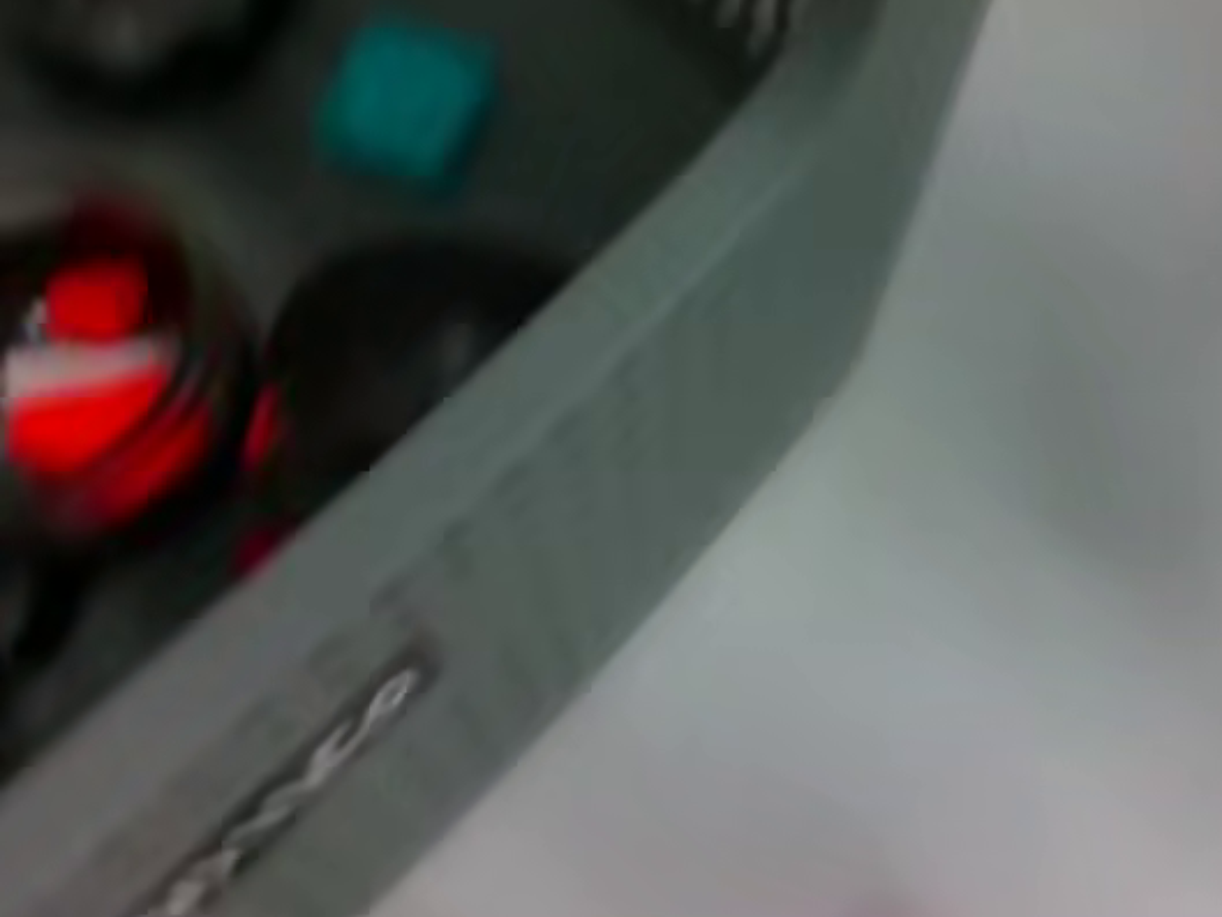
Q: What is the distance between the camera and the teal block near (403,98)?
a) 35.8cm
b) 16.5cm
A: a)
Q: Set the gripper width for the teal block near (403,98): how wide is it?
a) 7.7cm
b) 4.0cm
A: b)
